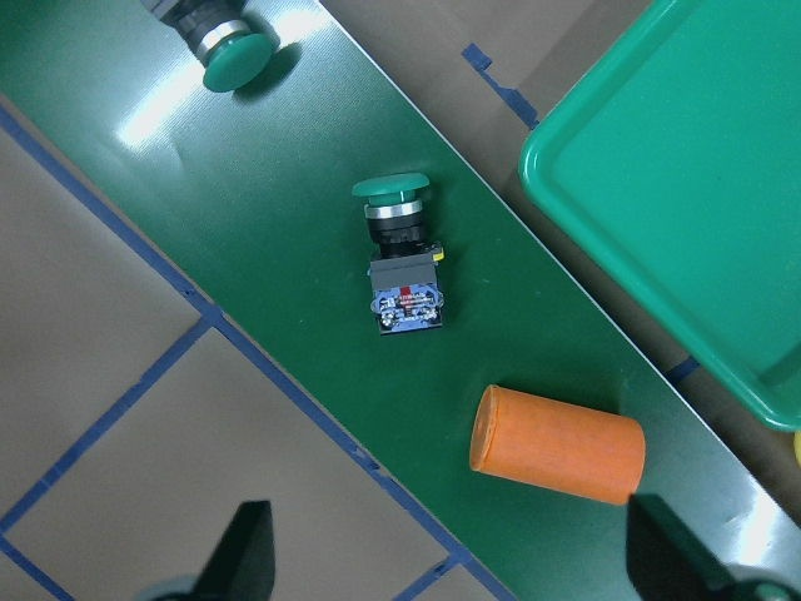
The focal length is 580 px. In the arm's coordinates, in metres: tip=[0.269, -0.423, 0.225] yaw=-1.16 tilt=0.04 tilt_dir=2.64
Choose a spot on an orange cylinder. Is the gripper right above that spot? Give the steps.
Orange cylinder: pixel (541, 441)
Going straight down, the gripper lands at: (433, 366)
Offset right in the picture ≈ 0.054 m
Offset up in the picture ≈ -0.034 m
Picture right, in the arm's axes = (cos(yaw), sin(yaw)) = (cos(-1.16), sin(-1.16)) = (0.399, -0.917)
Picture up, in the arm's axes = (-sin(yaw), cos(yaw)) = (0.917, 0.399)
Move = offset right · picture right + offset up · picture up = 0.054 · (0.399, -0.917) + (-0.034) · (0.917, 0.399) = (-0.010, -0.063) m
Goal = tip + move = (0.269, -0.423) + (-0.010, -0.063) = (0.259, -0.486) m
Distance to move = √((-0.010)² + (-0.063)²) = 0.064 m
Lined up (within 0.02 m)? 0.064 ≥ 0.02, so no
